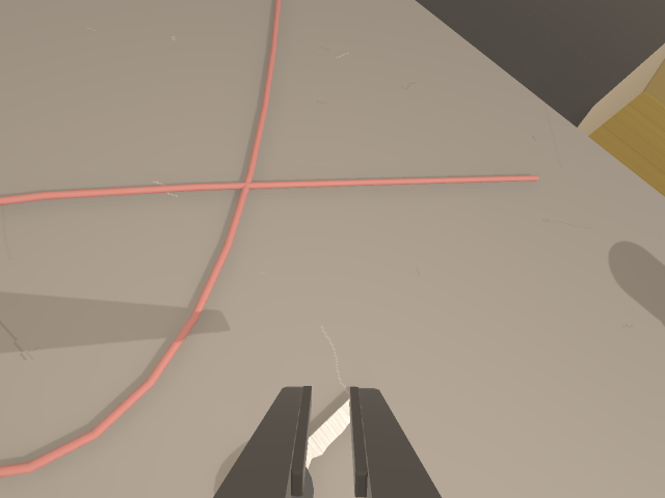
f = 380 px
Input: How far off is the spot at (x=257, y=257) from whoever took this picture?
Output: Approx. 15.6 cm
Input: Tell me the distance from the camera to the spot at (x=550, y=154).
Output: Approx. 22.3 cm
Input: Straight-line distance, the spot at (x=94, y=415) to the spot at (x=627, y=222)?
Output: Approx. 26.8 cm
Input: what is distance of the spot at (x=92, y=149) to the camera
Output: Approx. 15.9 cm
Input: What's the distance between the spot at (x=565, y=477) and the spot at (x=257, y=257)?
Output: Approx. 14.9 cm
